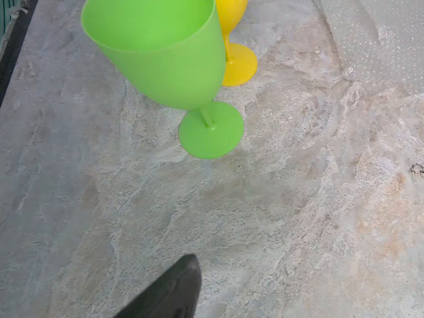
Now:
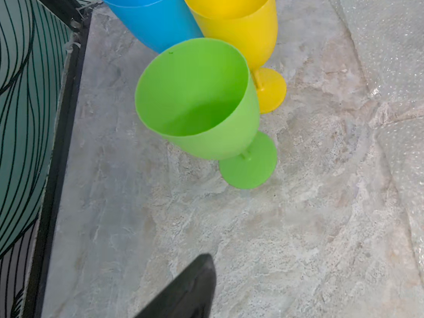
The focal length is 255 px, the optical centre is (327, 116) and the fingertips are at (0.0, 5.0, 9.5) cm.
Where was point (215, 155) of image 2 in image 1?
[170, 98]
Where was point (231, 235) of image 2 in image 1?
[187, 206]
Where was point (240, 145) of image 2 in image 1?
[201, 91]
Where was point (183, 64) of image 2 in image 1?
out of view
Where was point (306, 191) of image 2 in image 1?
[273, 162]
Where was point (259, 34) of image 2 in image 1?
out of view
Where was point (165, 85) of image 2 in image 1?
[119, 10]
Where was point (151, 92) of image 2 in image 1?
[102, 14]
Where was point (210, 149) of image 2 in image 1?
[166, 86]
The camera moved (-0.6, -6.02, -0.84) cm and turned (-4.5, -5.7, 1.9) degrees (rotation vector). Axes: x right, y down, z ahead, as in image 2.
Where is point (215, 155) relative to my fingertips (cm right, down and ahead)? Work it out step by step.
Same point in image 1: (170, 98)
Lens distortion: small
Without the rotation = (170, 98) rotated by (4.5, 5.7, -1.9) degrees = (201, 84)
Disparity in y = 84 - 155 = -71 px
Pixels from centre = 84 - 116 = -32 px
Depth = (focal length · move down - pixels from centre · move ahead) / disparity = (255 · (-6.02) - (-32) · (-0.84)) / (-71) = (-1535.1 - 26.88) / (-71) = -1561.98 / (-71) = 22.0 cm
Right of the camera ≈ -9.7 cm
Down from the camera ≈ 3.2 cm
From the fingertips = (right, down, depth) - fingertips = (-9.7, 3.2, 22.0) - (0.0, 5.0, 9.5) = (-9.7, -1.8, 12.5) cm
Would closing now pinch that exact spot? no
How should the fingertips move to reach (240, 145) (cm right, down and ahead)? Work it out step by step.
Same point in image 1: (201, 91)
Lens distortion: small
Without the rotation = (201, 91) rotated by (4.5, 5.7, -1.9) degrees = (229, 76)
Disparity in y = 76 - 145 = -69 px
Pixels from centre = 76 - 116 = -40 px
Depth = (focal length · move down - pixels from centre · move ahead) / disparity = (255 · (-6.02) - (-40) · (-0.84)) / (-69) = (-1535.1 - 33.6) / (-69) = -1568.7 / (-69) = 22.7 cm
Right of the camera ≈ -7.8 cm
Down from the camera ≈ 2.4 cm
From the fingertips = (right, down, depth) - fingertips = (-7.8, 2.4, 22.7) - (0.0, 5.0, 9.5) = (-7.8, -2.6, 13.2) cm
Would closing now pinch that exact spot? no
